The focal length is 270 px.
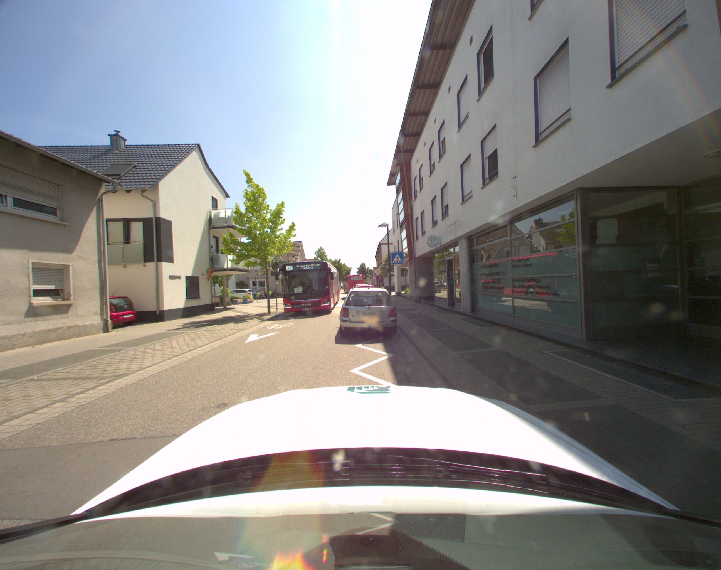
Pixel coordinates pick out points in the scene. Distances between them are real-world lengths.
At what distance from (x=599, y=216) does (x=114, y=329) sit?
17950mm

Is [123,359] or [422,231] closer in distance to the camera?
[123,359]

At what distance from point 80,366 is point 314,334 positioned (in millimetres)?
5372

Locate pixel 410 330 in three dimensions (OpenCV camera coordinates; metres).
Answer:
(1.37, 1.40, 8.11)

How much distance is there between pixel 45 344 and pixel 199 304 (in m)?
8.73

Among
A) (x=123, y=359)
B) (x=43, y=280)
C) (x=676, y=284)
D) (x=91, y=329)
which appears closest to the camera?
(x=676, y=284)

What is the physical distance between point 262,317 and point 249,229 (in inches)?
185

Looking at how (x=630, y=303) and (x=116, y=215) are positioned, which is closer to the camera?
(x=630, y=303)

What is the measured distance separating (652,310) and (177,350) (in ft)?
36.4

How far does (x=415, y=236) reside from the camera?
19.2 meters

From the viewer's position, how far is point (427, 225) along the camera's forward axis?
15629 mm

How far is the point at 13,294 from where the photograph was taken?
312 inches

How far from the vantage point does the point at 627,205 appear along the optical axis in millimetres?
6647

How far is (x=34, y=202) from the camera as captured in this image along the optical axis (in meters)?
8.58

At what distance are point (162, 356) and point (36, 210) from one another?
32.3 feet

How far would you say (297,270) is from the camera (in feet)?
47.8

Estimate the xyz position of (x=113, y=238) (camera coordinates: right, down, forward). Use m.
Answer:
(-13.03, -2.28, 13.94)

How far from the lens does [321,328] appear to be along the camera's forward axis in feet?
31.8

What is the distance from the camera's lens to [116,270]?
45.3 feet

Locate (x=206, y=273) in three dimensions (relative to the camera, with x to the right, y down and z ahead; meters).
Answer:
(-10.61, -0.64, 18.00)

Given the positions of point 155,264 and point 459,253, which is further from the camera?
point 155,264

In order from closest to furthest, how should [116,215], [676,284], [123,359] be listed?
[676,284], [123,359], [116,215]

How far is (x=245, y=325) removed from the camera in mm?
11615
